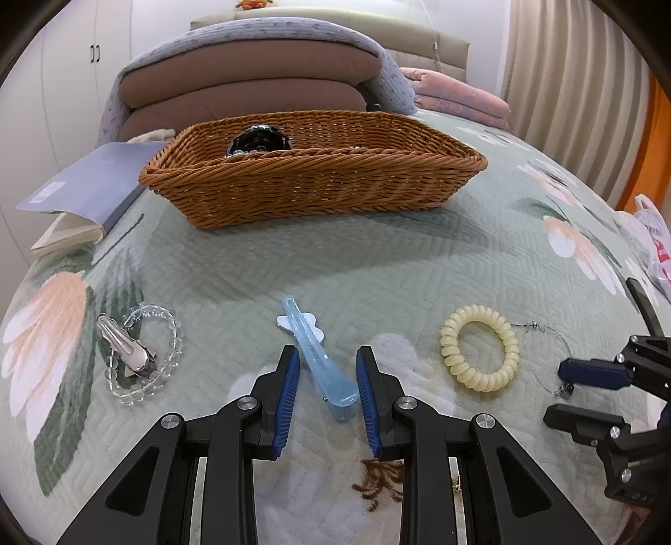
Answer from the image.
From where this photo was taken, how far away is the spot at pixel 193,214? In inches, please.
6.7

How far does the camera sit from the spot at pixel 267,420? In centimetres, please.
7.3

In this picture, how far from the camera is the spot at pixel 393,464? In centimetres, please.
8.9

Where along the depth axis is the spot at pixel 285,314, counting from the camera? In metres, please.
0.141

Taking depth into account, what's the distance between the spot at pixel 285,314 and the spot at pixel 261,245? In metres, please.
0.064

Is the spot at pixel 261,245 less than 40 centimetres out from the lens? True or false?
True.

